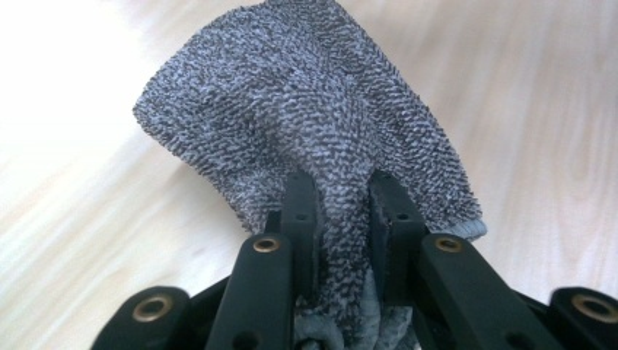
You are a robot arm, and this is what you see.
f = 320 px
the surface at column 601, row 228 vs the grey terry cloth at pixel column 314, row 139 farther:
surface at column 601, row 228
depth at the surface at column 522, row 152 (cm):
19
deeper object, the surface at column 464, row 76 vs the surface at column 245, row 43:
surface at column 464, row 76
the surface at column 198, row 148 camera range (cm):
10
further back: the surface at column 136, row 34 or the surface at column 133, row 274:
surface at column 136, row 34
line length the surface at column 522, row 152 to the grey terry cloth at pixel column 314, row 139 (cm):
16
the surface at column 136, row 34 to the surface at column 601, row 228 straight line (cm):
30
